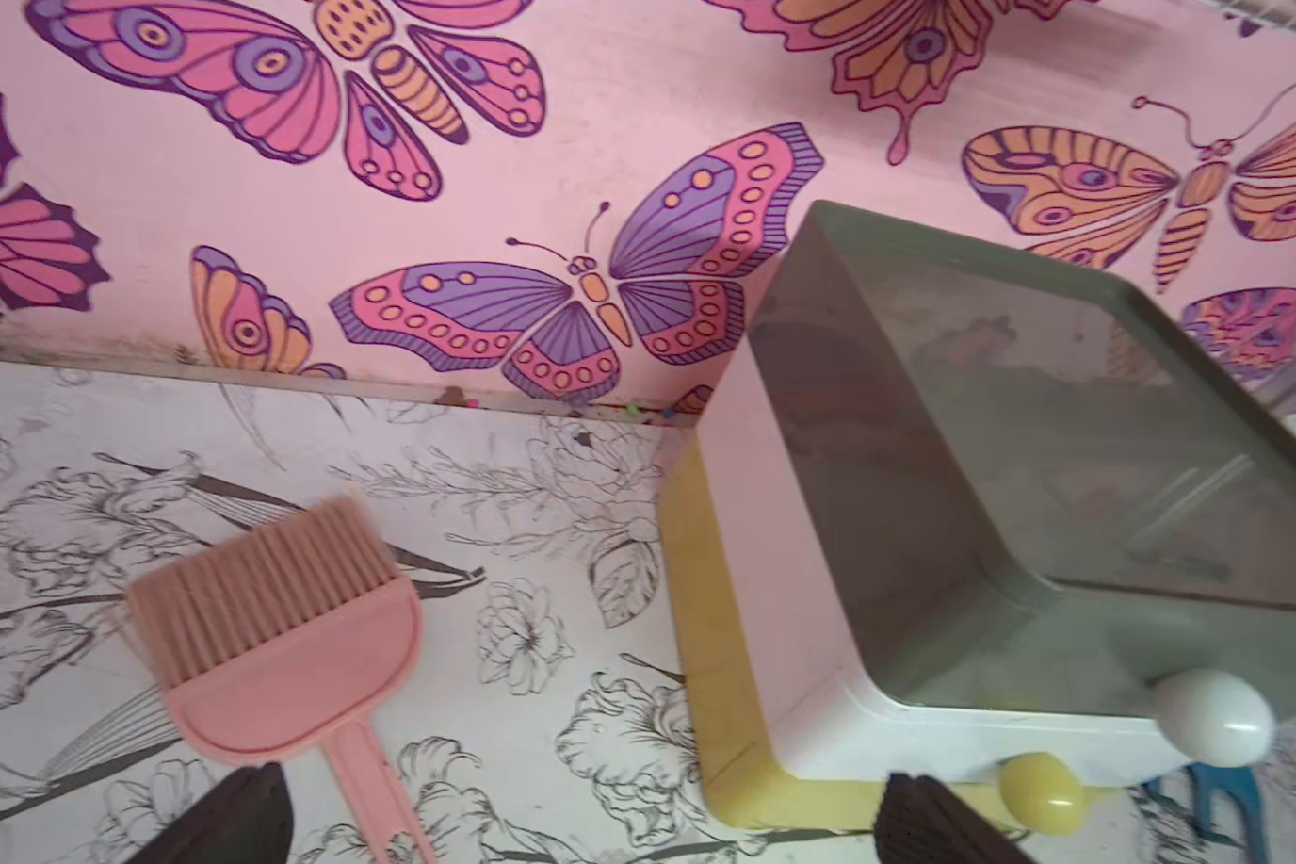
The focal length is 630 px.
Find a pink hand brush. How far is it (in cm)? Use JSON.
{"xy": [281, 626], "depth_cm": 31.8}
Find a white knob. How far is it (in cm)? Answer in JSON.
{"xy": [1216, 720], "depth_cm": 20.1}
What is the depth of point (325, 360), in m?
0.458
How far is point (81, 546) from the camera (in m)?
0.327
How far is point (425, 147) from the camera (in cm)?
36.8
